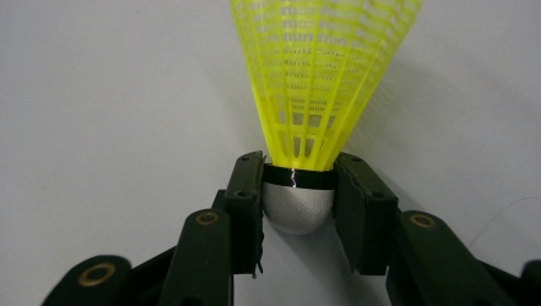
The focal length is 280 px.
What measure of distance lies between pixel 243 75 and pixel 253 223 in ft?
0.279

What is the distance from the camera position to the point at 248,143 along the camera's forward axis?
0.402 feet

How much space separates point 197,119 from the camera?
0.131 meters

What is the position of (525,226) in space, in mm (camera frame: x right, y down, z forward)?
(88, 25, 95)

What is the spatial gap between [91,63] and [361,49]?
0.495 ft

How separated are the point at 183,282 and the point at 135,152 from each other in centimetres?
10.0

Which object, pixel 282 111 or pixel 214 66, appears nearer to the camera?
pixel 282 111

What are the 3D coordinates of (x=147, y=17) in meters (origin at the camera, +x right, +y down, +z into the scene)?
(-0.069, -0.076, 0.154)

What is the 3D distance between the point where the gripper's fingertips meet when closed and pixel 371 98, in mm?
46

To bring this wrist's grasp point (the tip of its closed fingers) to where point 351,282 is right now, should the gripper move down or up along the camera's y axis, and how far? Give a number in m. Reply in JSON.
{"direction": "down", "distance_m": 0.041}

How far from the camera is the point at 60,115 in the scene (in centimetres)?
14.7

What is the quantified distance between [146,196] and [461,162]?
0.430ft

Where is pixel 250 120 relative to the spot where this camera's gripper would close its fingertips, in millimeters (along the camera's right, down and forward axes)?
(-18, -21, 13)

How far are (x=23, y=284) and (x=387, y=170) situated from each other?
0.167m

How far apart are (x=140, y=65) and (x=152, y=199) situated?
72 millimetres

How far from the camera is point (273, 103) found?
75 millimetres

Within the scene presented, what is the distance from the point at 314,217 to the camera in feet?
0.260

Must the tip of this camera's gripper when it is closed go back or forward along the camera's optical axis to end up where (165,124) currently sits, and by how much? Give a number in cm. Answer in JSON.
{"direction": "forward", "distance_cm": 2.1}

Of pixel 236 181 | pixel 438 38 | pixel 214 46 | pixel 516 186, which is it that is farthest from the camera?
pixel 214 46

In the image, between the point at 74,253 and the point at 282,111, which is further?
the point at 74,253

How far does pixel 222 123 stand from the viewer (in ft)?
0.419

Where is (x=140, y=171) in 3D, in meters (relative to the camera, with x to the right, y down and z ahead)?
(-0.060, 0.009, 0.129)

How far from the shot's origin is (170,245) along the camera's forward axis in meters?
0.117

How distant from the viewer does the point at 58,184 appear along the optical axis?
136 millimetres

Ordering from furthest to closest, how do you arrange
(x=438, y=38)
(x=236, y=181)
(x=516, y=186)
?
(x=438, y=38), (x=516, y=186), (x=236, y=181)

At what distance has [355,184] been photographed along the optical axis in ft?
0.239
